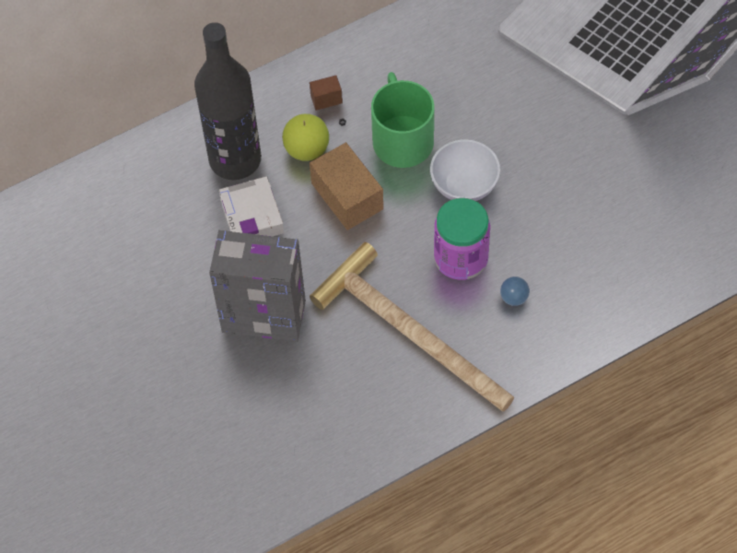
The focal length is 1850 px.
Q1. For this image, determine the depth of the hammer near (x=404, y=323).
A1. 248 centimeters

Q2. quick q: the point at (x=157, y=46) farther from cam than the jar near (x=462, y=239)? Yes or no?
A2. yes

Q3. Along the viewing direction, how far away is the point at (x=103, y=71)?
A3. 289 centimeters

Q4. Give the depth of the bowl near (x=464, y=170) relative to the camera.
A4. 262 centimeters

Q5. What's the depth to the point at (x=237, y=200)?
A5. 258 centimeters

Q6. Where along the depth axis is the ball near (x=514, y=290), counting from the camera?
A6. 249 centimeters

